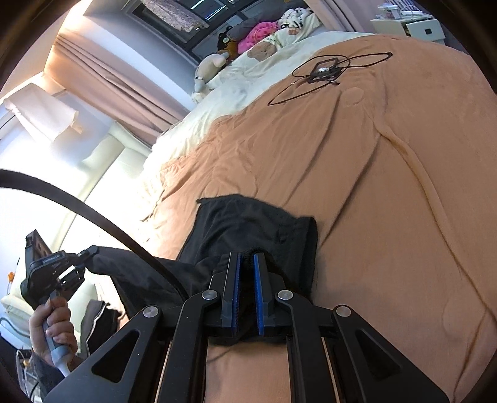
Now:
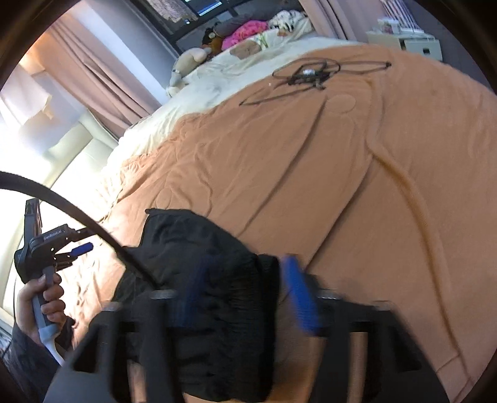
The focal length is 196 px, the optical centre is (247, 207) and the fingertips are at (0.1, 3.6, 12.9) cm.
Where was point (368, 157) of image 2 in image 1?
[376, 136]
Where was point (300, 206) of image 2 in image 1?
[326, 179]
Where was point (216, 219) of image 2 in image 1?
[263, 197]
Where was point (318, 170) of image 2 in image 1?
[338, 150]
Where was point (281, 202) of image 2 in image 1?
[313, 178]
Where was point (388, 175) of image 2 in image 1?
[392, 148]
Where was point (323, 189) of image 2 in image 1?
[342, 164]
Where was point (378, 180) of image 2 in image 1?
[385, 152]
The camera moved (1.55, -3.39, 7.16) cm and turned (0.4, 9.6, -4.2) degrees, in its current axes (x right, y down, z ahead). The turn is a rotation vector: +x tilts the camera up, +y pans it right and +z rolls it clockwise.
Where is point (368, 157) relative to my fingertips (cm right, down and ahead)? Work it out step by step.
Same point in image 1: (376, 136)
Lens distortion: too large to triangulate
Estimated depth ≈ 21.2 cm
Right of the camera ≈ 15.6 cm
Down from the camera ≈ -6.4 cm
Offset = (right, down, depth) - fingertips = (15.6, -6.4, 21.2) - (0.1, 3.6, 12.9) = (15.5, -10.0, 8.3) cm
Between the fingers? no
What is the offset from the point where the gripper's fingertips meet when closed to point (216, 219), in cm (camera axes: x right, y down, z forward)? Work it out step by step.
Same point in image 1: (263, 197)
Lens distortion: small
With the camera's turn undone = (263, 197) rotated by (-0.4, -9.6, 4.2) degrees = (231, 198)
Parallax in y = 198 - 219 = -21 px
Pixels from centre = 198 - 207 = -9 px
Depth = (focal length * move down - pixels from centre * move ahead) / parallax = (196 * (-3.39) - (-9) * 7.16) / (-21) = (-664.44 - (-64.44)) / (-21) = -600 / (-21) = 28.6 cm
Right of the camera = (x - centre x) * depth / focal length = (216 - 247) * 28.6 / 196 = -4.5 cm
Down from the camera = (y - centre y) * depth / focal length = (219 - 207) * 28.6 / 196 = 1.8 cm
Offset = (right, down, depth) - fingertips = (-4.5, 1.8, 28.6) - (0.1, 3.6, 12.9) = (-4.6, -1.8, 15.7) cm
Between the fingers? no
